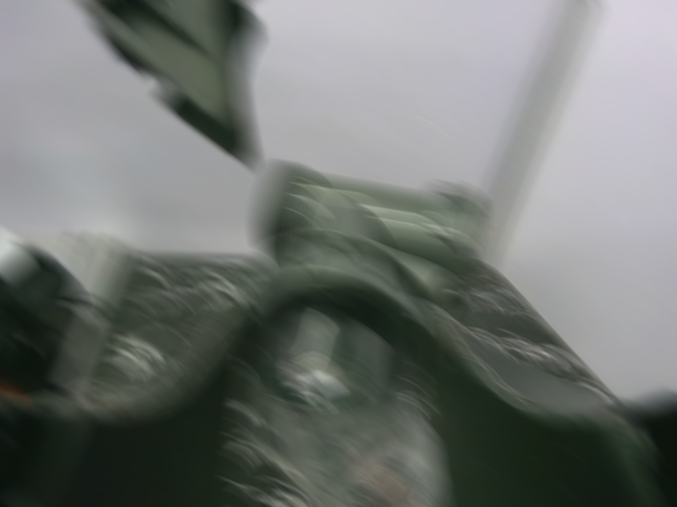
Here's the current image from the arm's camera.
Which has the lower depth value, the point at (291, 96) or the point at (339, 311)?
point at (339, 311)
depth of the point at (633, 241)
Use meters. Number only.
0.605
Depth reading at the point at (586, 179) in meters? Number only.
0.683
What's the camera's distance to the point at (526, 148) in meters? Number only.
0.795
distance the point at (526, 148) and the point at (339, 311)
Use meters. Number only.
0.789
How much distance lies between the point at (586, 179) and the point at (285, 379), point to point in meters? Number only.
0.720
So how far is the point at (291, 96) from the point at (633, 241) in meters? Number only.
0.568
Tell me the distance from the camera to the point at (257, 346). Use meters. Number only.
0.135
